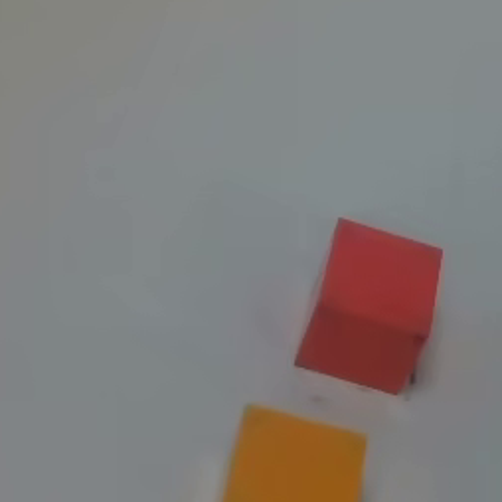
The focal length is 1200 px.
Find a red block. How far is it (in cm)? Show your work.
Location: (370, 329)
Endpoints: (352, 382), (395, 236)
Size in pixels = sqrt((395 - 352)^2 + (382 - 236)^2) = 152 px
Real size ≈ 5.4 cm
Depth = focal length * real size / size in pixels = 1200 * 5.4 / 152 = 42.6 cm
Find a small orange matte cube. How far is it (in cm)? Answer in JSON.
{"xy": [295, 479], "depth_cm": 35.7}
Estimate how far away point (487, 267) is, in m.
0.486
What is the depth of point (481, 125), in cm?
53.5
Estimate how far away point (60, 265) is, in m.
0.428
